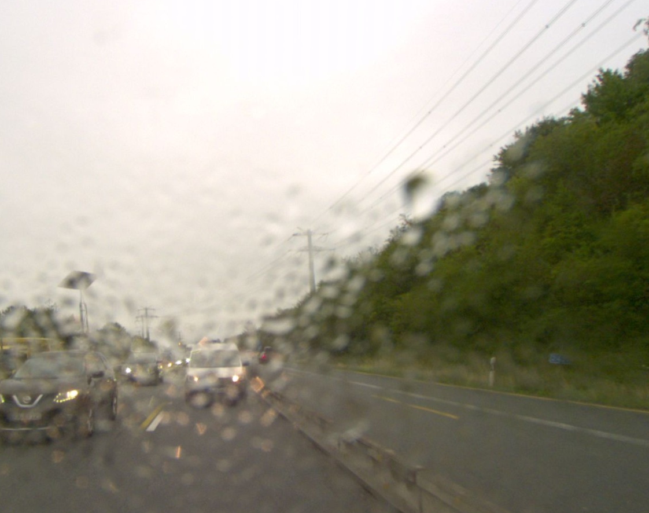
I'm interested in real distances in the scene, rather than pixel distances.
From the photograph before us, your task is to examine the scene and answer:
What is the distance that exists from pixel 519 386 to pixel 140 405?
40.3 ft

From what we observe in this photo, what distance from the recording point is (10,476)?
6.19 m

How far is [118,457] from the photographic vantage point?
7561mm

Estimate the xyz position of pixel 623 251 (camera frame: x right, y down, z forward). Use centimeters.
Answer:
(918, 14, 1999)

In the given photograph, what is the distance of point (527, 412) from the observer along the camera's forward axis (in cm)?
1295

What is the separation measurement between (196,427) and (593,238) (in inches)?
791

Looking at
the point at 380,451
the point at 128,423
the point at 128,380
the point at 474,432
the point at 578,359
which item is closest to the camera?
the point at 380,451

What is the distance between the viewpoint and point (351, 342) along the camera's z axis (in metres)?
48.7

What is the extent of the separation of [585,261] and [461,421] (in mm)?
12586

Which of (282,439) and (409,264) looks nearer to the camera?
(282,439)

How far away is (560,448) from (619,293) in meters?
10.9

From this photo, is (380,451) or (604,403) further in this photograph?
(604,403)

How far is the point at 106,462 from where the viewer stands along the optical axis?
7157 mm

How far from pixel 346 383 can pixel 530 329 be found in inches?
290

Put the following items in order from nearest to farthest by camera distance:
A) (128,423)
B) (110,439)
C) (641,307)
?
(110,439)
(128,423)
(641,307)

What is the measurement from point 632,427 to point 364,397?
7.92 metres

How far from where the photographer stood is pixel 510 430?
10516 millimetres

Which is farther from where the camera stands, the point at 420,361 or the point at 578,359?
the point at 420,361

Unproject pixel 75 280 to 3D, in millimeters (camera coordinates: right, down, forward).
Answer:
(-14772, 1205, 28994)

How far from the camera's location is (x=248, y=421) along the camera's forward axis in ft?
38.5

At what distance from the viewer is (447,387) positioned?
20.7 metres

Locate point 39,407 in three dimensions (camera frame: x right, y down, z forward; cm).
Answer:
(-481, 247, 780)

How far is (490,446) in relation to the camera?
351 inches
